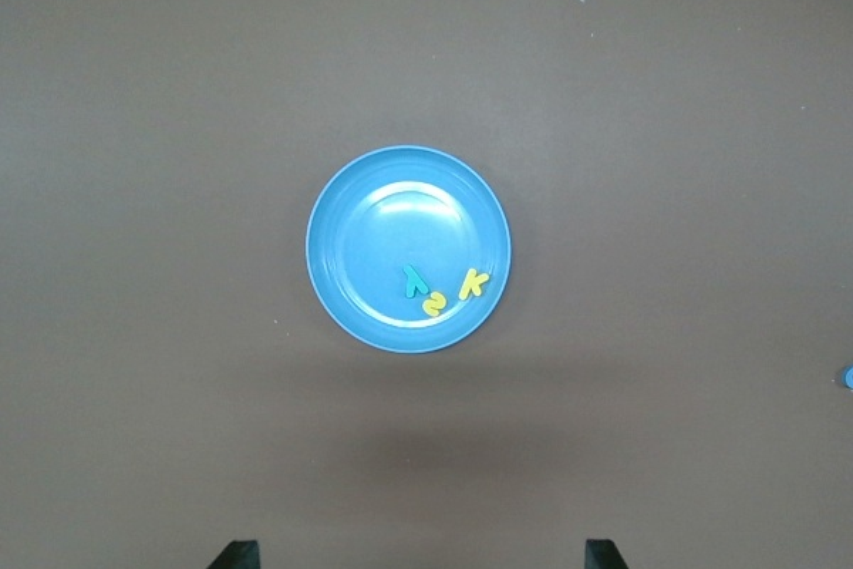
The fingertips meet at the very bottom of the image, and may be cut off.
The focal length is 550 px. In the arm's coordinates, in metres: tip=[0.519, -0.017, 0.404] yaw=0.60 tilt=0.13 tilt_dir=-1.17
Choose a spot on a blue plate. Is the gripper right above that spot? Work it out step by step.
Blue plate: at (408, 245)
Spot straight below the gripper: (459, 319)
Error right in the image: about -0.050 m
Error up in the image: about 0.073 m
Image right, in the arm's axes = (cos(yaw), sin(yaw)) = (cos(0.60), sin(0.60)) = (0.825, 0.565)
Image up, in the arm's axes = (-sin(yaw), cos(yaw)) = (-0.565, 0.825)
Move = error right * image right + error up * image up = -0.050 * (0.825, 0.565) + 0.073 * (-0.565, 0.825) = (-0.082, 0.032) m
Target = tip + move = (0.519, -0.017) + (-0.082, 0.032) = (0.437, 0.015) m
Distance to move = sqrt((-0.082)^2 + 0.032^2) = 0.088 m
Lined up (within 0.02 m)? 0.088 >= 0.02, so no
